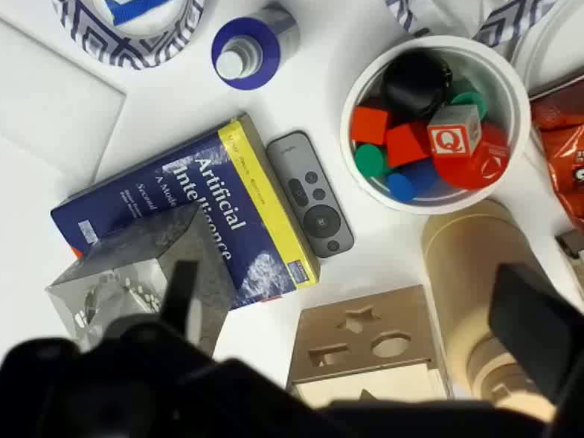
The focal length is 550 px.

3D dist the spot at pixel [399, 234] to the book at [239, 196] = 171 millimeters
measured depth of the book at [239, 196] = 537 millimeters
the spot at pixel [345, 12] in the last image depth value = 496 millimeters
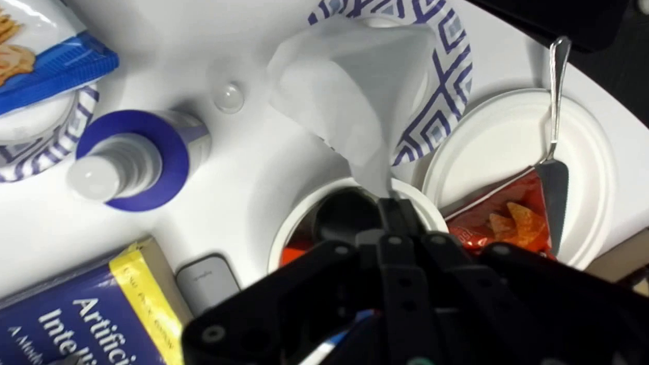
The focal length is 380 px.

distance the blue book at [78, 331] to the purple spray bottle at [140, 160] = 193 millimeters
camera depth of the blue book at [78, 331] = 284 millimeters
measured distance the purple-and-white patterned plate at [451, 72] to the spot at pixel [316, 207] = 158 millimeters
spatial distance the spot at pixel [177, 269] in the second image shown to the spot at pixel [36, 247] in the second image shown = 108 millimeters
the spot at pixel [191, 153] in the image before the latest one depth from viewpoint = 524 millimeters
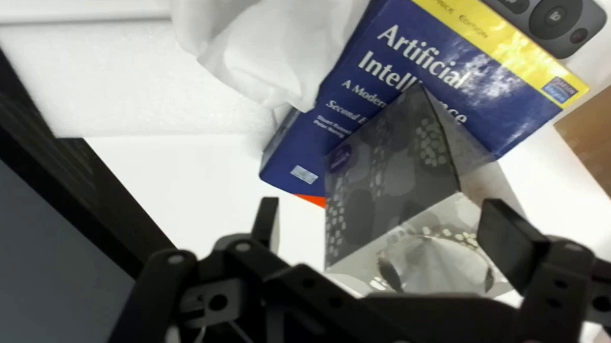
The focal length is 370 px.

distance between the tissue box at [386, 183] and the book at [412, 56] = 109 millimeters
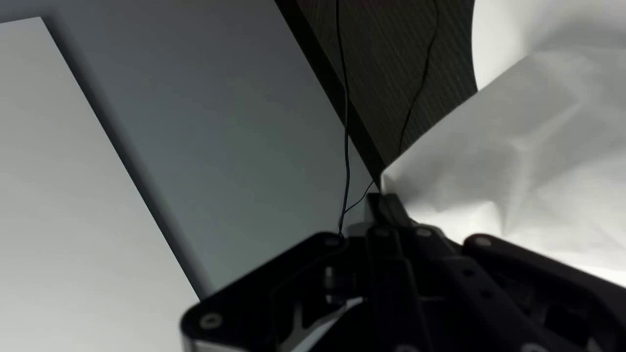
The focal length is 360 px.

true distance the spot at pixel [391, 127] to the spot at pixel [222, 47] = 735 millimeters
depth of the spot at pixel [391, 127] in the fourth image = 1455 millimeters
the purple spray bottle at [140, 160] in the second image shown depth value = 172 millimeters
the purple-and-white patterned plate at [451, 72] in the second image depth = 313 millimeters
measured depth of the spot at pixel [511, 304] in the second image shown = 90 millimeters
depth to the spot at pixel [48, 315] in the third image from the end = 278 millimeters
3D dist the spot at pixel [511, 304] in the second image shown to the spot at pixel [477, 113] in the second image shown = 287 millimeters
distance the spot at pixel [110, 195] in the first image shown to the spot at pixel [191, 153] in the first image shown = 103 millimeters
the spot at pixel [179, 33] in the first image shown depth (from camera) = 490 millimeters
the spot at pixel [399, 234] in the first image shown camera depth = 577 millimeters
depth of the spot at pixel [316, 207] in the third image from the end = 286 millimeters
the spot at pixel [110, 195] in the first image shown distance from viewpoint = 553 millimeters
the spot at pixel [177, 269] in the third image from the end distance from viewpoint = 332 millimeters
